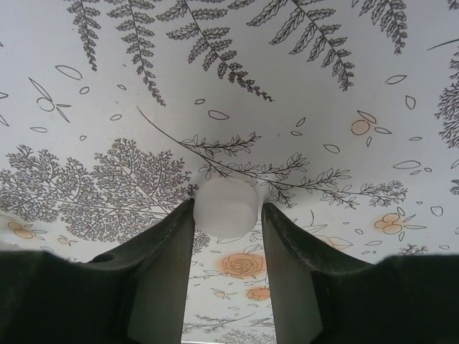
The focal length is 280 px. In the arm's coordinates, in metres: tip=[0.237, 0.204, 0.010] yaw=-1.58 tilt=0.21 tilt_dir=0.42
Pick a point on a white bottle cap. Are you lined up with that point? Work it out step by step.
White bottle cap: pixel (226, 206)
Going straight down, the gripper lands at: (227, 207)
Error right in the picture ≈ 0.000 m
Error up in the picture ≈ 0.010 m
Picture right, in the arm's axes = (cos(yaw), sin(yaw)) = (cos(-1.58), sin(-1.58)) = (-0.009, -1.000)
Picture up, in the arm's axes = (-sin(yaw), cos(yaw)) = (1.000, -0.009)
Move = error right * picture right + error up * picture up = 0.000 * (-0.009, -1.000) + 0.010 * (1.000, -0.009) = (0.010, 0.000) m
Target = tip + move = (0.237, 0.204) + (0.010, 0.000) = (0.247, 0.204) m
Distance to move = sqrt(0.010^2 + 0.000^2) = 0.010 m
Lined up (within 0.02 m)? 0.010 < 0.02, so yes
